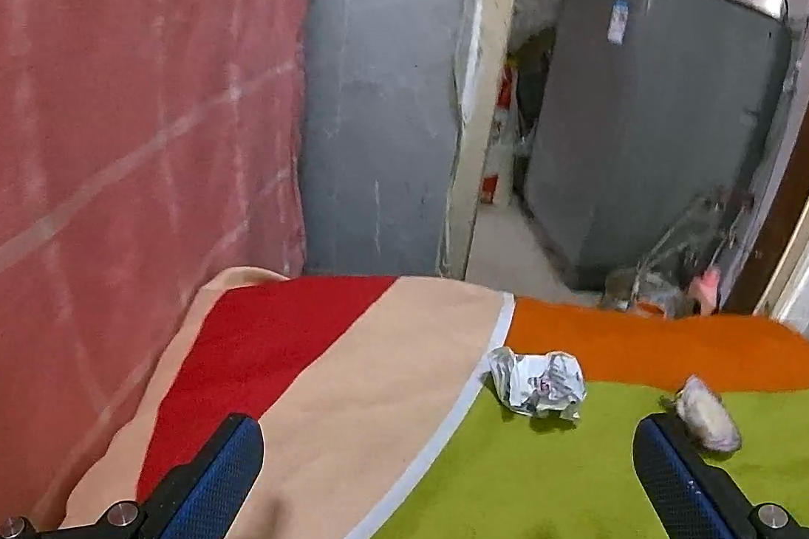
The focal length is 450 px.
Q: how far apart the striped cloth at column 477, row 529 and the crumpled white paper ball at column 538, row 384
Round it.
A: I get 7 centimeters.
Q: What would you say the width of the crumpled white paper ball is? Round it.
A: About 3 centimeters, judging by the image.
Q: How far does the striped cloth lie from the point of view of this shot? Round it.
A: Around 16 centimeters.
